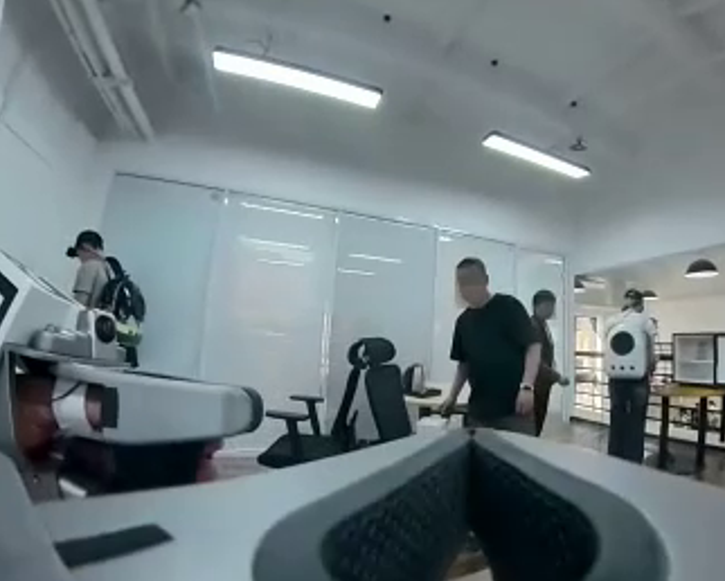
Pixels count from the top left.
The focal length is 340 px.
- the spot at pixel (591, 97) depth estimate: 2.60 meters
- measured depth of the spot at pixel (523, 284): 3.84 meters
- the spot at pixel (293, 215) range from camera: 3.37 meters
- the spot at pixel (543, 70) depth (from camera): 2.49 meters
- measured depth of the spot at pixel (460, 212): 3.72 meters
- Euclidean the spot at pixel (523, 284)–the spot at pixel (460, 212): 1.20 meters
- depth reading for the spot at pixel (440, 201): 3.68 meters
